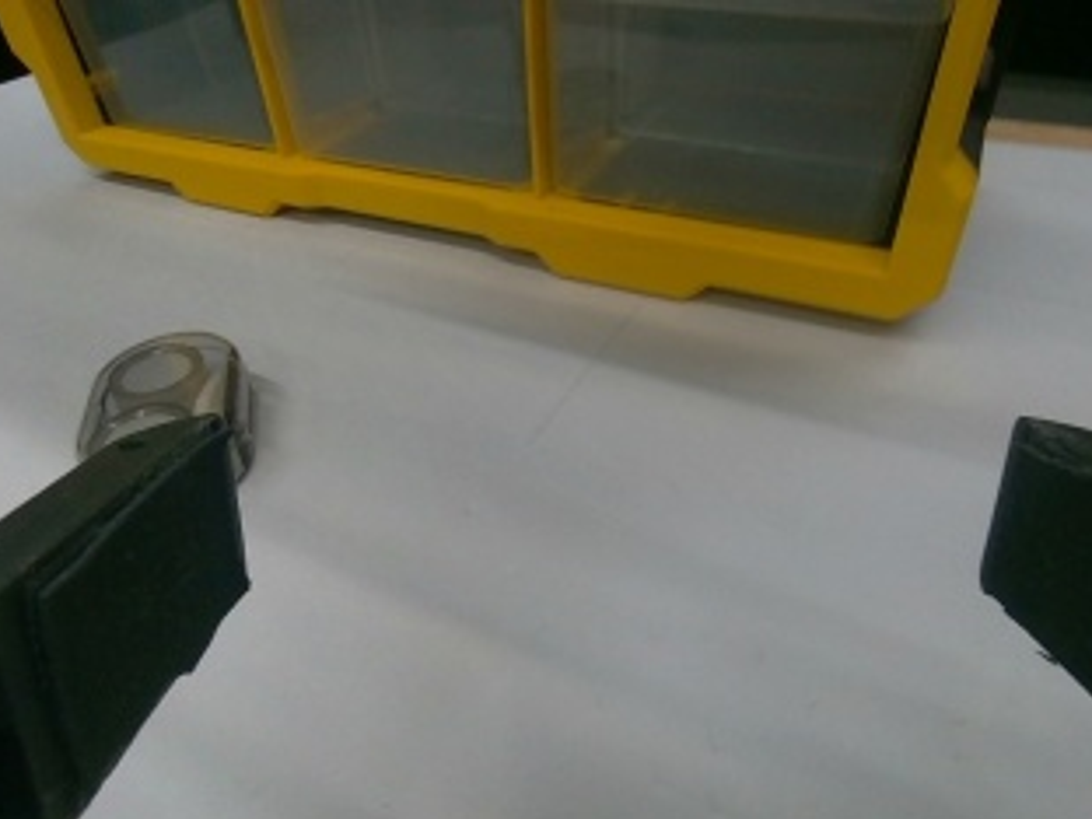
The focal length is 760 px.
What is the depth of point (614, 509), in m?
0.190
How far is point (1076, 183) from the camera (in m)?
0.324
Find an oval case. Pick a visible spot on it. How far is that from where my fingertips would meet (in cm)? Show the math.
Where the fingertips would meet: at (608, 464), depth ~ 11.2 cm
Oval case: at (166, 393), depth ~ 20.7 cm
Forward = object depth - fingertip depth = 20.7 - 11.2 = 9.5 cm
Right of the fingertips ~ -11.3 cm
Down from the fingertips ~ -1.4 cm
Total distance = sqrt(forward**2 + right**2 + down**2) = sqrt(9.5**2 + (-11.3)**2 + (-1.4)**2) = 14.8 cm
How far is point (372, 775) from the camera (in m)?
0.141
